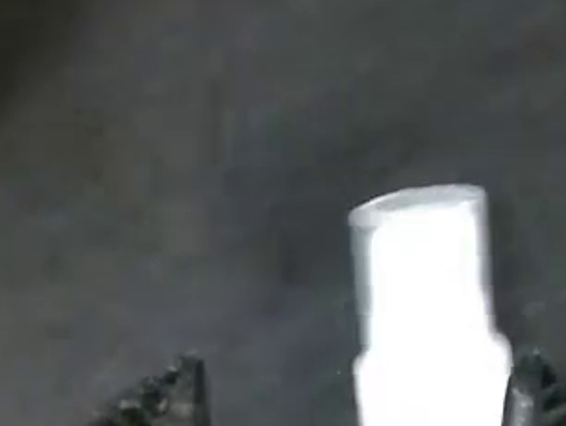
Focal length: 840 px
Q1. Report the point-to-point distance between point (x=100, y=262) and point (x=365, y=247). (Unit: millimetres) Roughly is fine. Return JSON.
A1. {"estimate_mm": 42}

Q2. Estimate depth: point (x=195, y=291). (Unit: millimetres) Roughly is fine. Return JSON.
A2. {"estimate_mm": 134}

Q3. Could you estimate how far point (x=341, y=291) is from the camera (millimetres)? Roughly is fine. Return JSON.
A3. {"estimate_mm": 134}

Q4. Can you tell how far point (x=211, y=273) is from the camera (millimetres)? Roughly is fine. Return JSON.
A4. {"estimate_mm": 133}

